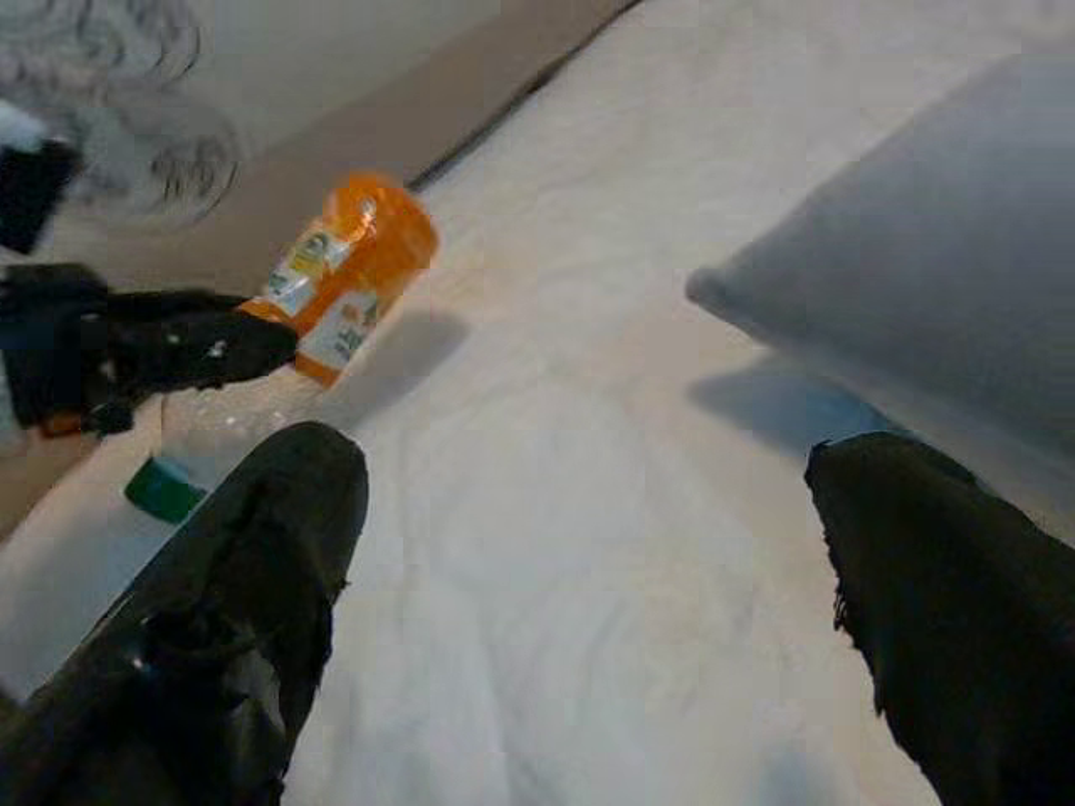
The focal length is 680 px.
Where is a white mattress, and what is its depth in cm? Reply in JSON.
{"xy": [583, 617], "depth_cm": 24.5}
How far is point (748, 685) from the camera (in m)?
0.217
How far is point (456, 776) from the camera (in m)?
0.226
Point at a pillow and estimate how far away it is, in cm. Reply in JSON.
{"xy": [916, 281], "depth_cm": 18.7}
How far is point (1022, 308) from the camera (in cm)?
16.7
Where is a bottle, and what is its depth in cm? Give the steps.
Pixel: (360, 252)
Endpoints: (151, 513), (407, 195)
Size in pixels = sqrt((407 - 151)**2 + (513 - 195)**2) = 408 px
True size ~ 18.8 cm
Depth = focal length * true size / size in pixels = 680 * 18.8 / 408 = 31.3 cm
